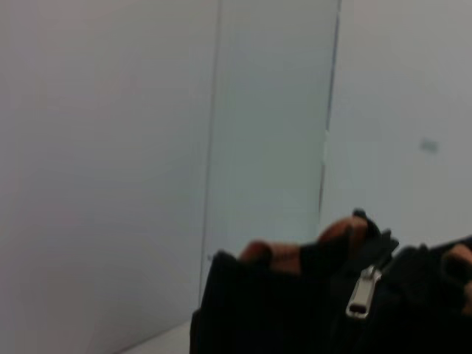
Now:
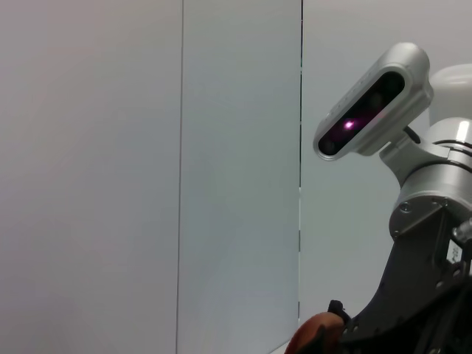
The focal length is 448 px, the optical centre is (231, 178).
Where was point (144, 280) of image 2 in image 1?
[175, 189]
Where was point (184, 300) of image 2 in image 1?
[210, 212]
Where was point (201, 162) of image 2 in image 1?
[232, 81]
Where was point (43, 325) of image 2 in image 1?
[83, 219]
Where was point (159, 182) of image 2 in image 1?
[191, 97]
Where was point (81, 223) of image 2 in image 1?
[118, 128]
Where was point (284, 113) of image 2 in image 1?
[317, 38]
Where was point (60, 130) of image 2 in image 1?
[99, 34]
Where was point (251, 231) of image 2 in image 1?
[276, 154]
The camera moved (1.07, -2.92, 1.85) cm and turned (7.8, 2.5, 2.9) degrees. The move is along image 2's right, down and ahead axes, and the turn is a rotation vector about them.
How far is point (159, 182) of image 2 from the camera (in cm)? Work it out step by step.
Same point in image 1: (191, 97)
Lens distortion: small
Without the rotation = (191, 97) rotated by (-7.8, -2.5, -2.9) degrees = (169, 161)
Shift in y = 161 - 182 = -21 px
Pixels from centre = 161 - 178 = -17 px
Depth = (focal length * move down - pixels from centre * move ahead) / shift = (448 * (-2.92) - (-17) * 1.85) / (-21) = (-1308.16 - (-31.45)) / (-21) = -1276.71 / (-21) = 60.8 cm
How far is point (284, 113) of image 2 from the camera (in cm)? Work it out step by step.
Same point in image 1: (317, 38)
Lens distortion: small
Without the rotation = (317, 38) rotated by (-7.8, -2.5, -2.9) degrees = (289, 100)
Shift in y = 100 - 113 = -13 px
Pixels from centre = 100 - 178 = -78 px
Depth = (focal length * move down - pixels from centre * move ahead) / shift = (448 * (-2.92) - (-78) * 1.85) / (-13) = (-1308.16 - (-144.3)) / (-13) = -1163.86 / (-13) = 89.5 cm
